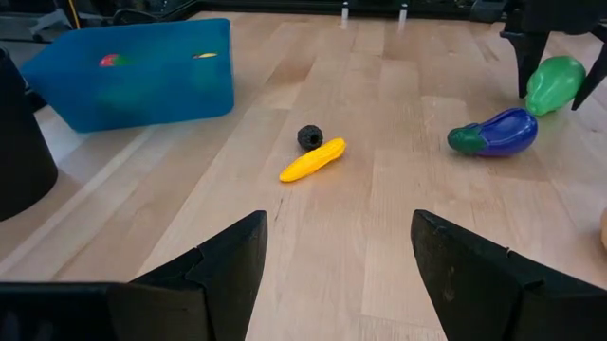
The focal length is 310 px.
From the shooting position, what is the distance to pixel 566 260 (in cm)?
19.0

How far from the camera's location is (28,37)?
299.7cm

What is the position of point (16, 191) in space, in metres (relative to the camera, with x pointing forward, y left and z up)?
(0.226, 0.215, -0.014)

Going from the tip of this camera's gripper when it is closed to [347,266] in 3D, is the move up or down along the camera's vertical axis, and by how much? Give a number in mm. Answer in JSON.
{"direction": "down", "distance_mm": 39}

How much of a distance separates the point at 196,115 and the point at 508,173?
29.6 centimetres

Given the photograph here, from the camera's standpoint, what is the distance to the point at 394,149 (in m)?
0.278

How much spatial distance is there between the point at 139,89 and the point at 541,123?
15.41 inches

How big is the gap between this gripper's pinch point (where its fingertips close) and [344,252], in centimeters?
9.6

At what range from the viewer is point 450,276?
7.4cm

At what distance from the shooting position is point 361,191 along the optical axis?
23.9 cm

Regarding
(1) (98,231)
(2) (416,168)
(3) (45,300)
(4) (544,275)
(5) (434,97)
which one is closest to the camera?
(3) (45,300)

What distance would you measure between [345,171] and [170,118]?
19.3 centimetres

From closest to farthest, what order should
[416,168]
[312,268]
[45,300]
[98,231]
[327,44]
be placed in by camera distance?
[45,300] → [312,268] → [98,231] → [416,168] → [327,44]

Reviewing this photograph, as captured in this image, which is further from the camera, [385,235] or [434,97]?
[434,97]

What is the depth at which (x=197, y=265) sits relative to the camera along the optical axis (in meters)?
0.066

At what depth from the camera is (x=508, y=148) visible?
0.813 ft

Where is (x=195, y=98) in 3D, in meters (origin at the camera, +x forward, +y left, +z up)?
(0.306, 0.110, 0.076)

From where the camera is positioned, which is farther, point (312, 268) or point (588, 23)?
point (588, 23)

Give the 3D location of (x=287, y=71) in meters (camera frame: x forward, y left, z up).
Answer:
(0.406, 0.024, 0.135)

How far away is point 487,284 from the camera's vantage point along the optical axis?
0.205 ft

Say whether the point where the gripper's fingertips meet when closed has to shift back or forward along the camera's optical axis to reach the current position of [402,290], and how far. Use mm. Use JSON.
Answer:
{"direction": "forward", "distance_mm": 69}

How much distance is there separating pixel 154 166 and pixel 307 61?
0.854 feet

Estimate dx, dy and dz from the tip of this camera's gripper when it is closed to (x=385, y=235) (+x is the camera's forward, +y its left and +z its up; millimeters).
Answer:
(98, -44, -23)

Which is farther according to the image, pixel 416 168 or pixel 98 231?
pixel 416 168

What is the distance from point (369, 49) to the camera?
455 mm

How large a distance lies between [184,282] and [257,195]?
0.595 ft

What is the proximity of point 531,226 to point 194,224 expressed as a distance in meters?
0.236
